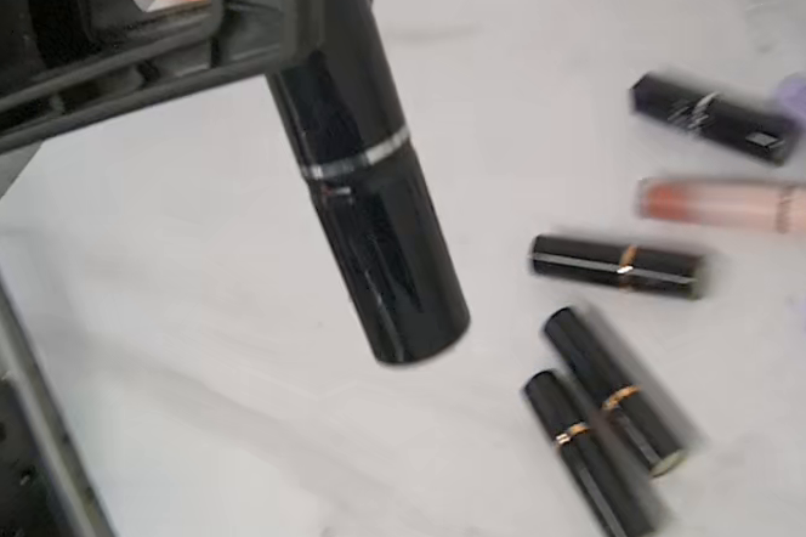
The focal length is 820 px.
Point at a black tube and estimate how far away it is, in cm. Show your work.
Location: (333, 114)
Edges: (294, 152), (403, 118)
Apparent size = √((403 − 294)² + (152 − 118)²) = 114 px
Physical size ≈ 2.0 cm
Depth = focal length × physical size ÷ apparent size = 820 × 2.0 ÷ 114 = 14.4 cm
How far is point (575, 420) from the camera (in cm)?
35.8
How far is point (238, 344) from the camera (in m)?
0.498
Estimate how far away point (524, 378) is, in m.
0.396
